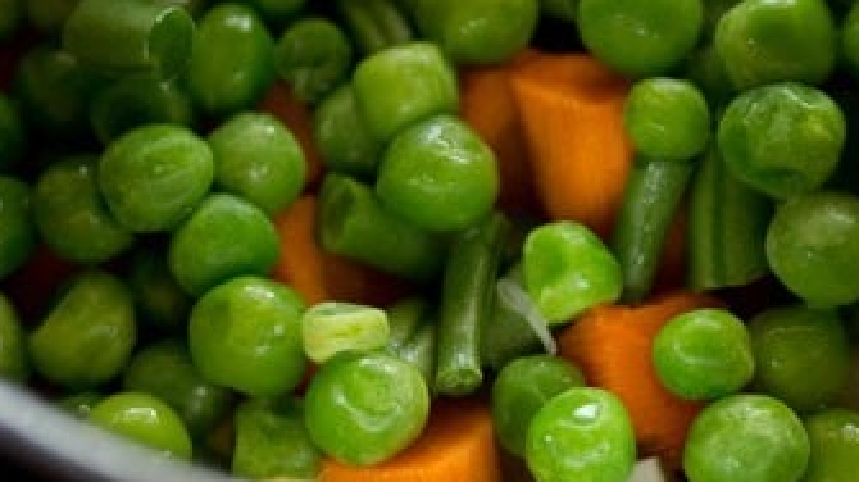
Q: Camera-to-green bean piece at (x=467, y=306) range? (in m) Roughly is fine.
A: about 0.22 meters
